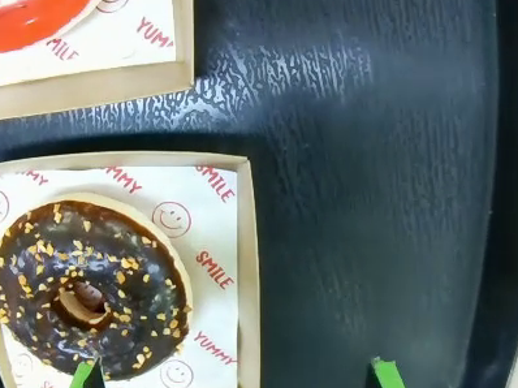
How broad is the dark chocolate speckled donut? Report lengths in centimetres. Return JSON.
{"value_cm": 8.3}
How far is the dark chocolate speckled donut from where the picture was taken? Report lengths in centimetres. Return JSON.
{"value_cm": 18.1}
